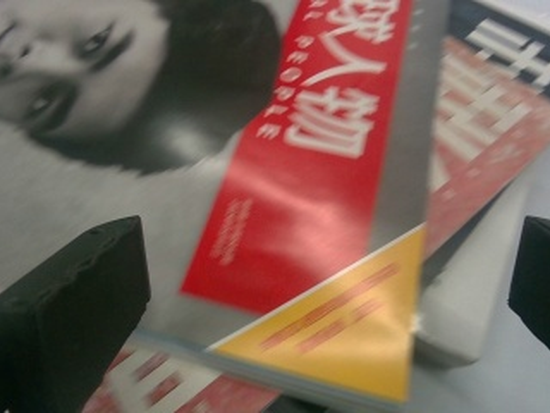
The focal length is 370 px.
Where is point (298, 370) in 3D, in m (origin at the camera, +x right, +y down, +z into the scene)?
(0.006, 0.042, 0.096)

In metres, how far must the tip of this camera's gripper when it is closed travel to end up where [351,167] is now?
0.027

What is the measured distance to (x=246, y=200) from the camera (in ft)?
0.366

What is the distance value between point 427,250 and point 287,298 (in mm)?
45

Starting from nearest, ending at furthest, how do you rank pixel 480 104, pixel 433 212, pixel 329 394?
1. pixel 329 394
2. pixel 433 212
3. pixel 480 104

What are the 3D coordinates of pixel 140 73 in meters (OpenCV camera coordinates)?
(-0.053, -0.053, 0.151)

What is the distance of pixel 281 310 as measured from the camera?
104 mm

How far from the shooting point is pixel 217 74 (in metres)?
0.147

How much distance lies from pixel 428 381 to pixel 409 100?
101 millimetres

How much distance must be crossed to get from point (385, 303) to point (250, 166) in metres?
0.060

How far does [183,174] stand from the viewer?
11.6 cm

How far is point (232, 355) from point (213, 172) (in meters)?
0.053

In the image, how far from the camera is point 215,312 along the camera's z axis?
106 millimetres

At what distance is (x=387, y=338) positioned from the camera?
99mm

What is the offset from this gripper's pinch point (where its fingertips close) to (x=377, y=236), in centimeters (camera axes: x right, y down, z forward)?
(1.6, 0.3, 0.1)

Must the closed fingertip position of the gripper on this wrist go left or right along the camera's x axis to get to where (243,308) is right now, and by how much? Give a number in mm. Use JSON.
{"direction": "left", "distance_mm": 24}

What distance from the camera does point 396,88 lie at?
0.469 feet

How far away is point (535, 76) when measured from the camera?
5.96 inches

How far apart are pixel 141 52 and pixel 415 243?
0.435 ft

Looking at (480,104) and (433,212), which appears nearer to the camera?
(433,212)

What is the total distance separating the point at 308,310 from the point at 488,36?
15.1 cm

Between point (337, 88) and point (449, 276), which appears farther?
point (337, 88)

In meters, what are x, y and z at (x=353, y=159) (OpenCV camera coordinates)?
(0.027, -0.016, 0.128)

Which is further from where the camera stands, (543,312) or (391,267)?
(391,267)

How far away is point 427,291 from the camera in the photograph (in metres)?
0.119

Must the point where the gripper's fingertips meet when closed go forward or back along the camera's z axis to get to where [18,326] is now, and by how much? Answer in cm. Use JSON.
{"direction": "back", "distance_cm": 5.7}

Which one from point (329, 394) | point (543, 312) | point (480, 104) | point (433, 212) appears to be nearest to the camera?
point (543, 312)
